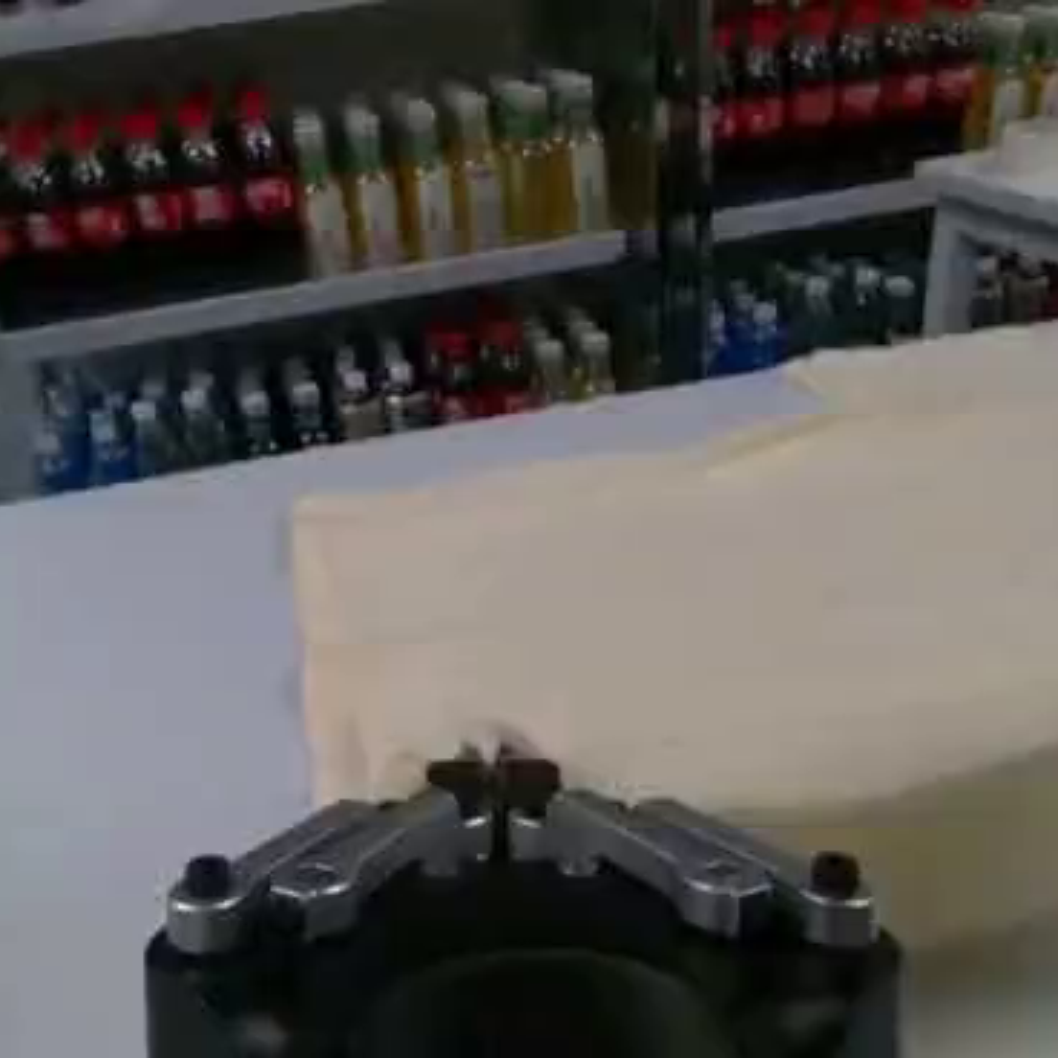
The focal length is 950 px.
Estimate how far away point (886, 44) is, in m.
1.288
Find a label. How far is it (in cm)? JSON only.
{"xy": [326, 211], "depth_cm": 125.0}
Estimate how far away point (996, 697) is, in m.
0.333
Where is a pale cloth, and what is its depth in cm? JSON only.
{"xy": [938, 625], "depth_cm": 37.3}
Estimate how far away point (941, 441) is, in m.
0.507
